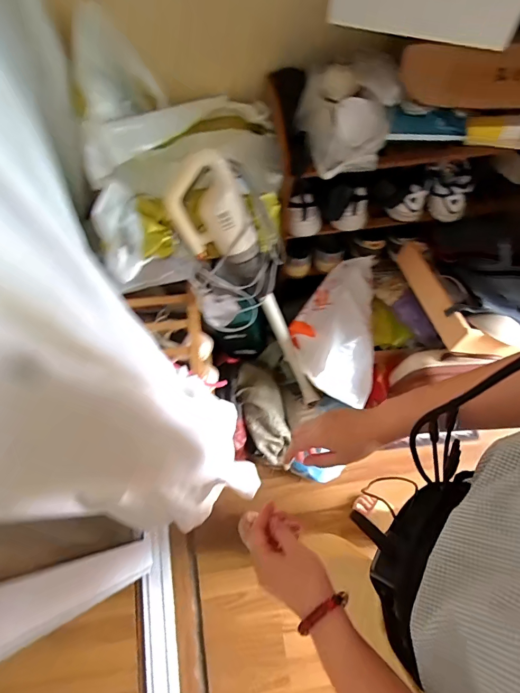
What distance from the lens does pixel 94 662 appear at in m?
1.169

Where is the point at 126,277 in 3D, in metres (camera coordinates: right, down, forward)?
(-0.282, -0.146, 0.811)

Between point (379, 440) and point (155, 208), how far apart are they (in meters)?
0.638

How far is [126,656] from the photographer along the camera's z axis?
1176 millimetres

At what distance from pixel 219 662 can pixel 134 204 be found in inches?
52.55

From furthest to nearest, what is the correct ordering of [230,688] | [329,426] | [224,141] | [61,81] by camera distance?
[230,688]
[224,141]
[61,81]
[329,426]

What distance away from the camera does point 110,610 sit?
3.935 feet

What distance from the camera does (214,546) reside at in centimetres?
134.5

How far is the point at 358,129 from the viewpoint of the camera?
706mm

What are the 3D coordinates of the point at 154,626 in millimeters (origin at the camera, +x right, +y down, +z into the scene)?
(-333, 880, 1206)

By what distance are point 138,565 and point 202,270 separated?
95.7cm

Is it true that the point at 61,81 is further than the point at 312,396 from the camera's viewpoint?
No

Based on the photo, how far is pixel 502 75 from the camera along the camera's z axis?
700mm

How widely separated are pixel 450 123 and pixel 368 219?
9.68 inches

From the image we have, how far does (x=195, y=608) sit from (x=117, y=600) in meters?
0.249

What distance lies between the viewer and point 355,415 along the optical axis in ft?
1.658

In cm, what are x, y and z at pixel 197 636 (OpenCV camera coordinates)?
(-19.7, 91.5, 121.1)

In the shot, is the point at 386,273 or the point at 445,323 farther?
the point at 386,273

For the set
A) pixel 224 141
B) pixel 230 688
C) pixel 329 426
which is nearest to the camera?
pixel 329 426

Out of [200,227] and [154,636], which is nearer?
[200,227]

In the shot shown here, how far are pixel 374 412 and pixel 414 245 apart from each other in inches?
28.40

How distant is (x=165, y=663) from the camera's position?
3.884 feet

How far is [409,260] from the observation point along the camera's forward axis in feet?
3.492
